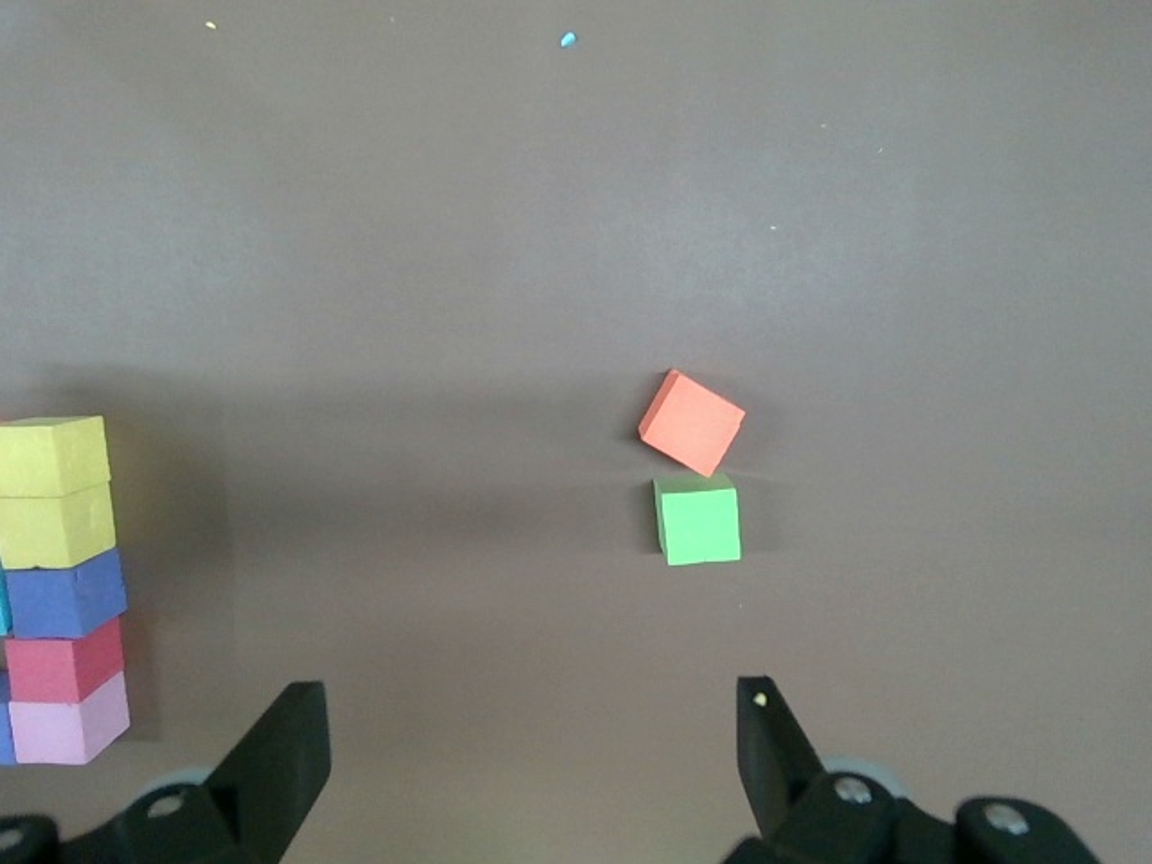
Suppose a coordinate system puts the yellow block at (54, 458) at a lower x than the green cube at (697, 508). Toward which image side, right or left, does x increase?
right
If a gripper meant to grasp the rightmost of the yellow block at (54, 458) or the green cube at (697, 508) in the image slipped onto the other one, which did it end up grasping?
the yellow block
